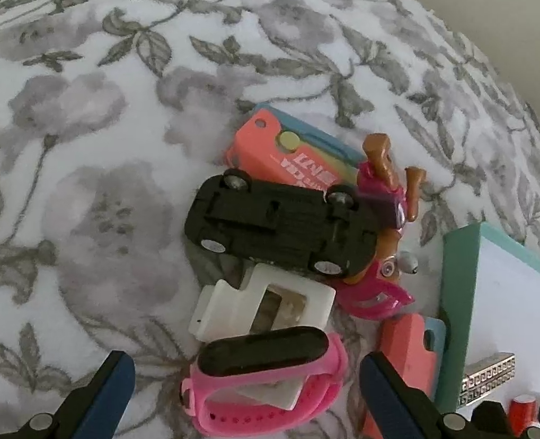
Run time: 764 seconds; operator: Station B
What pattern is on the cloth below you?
It has a grey and white pattern of leaves and branches.

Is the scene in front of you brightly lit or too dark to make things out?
Bright enough to see clearly

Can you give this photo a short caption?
A small pile of colorful plastic items lies on patterned fabric beside a bin.

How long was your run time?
764 seconds

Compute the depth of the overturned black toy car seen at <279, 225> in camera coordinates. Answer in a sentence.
The z-distance from the camera to the overturned black toy car seen at <279, 225> is 4.8 inches.

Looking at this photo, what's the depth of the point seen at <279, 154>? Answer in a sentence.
The point seen at <279, 154> appears at a camera distance of 5.5 inches.

